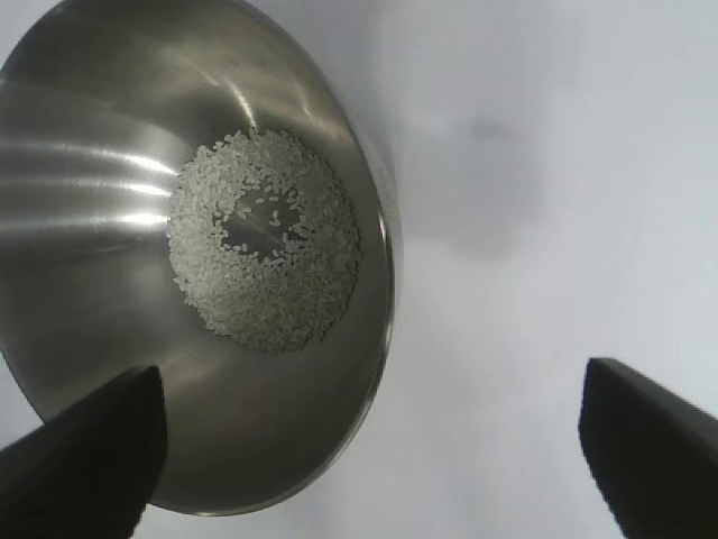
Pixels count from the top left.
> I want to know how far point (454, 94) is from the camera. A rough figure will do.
The depth is 25 centimetres.
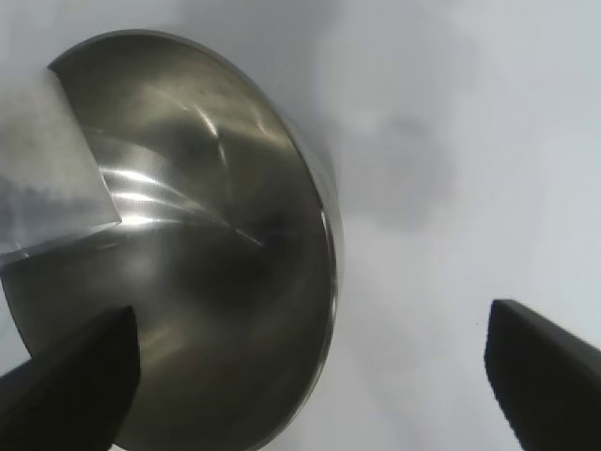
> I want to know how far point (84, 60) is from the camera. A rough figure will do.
The depth is 22 centimetres.
